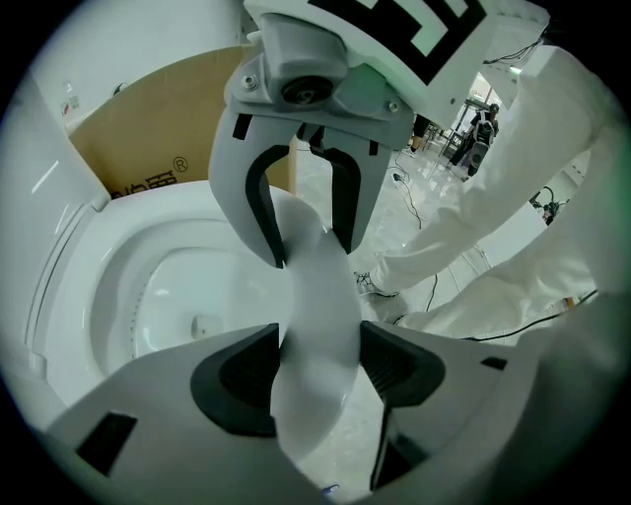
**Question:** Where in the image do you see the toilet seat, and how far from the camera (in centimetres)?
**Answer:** (317, 287), 10.2 cm

